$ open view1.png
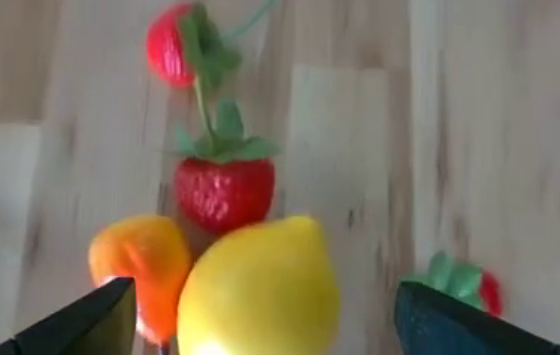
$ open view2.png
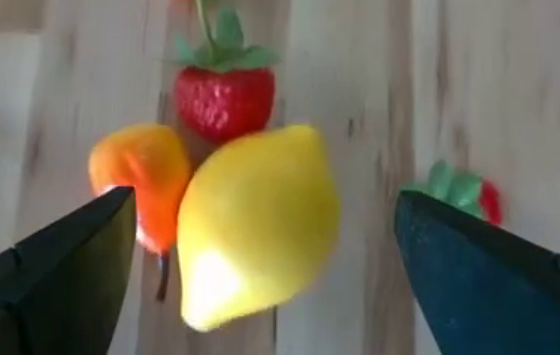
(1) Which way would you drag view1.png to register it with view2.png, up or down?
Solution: up
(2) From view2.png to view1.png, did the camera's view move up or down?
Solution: up
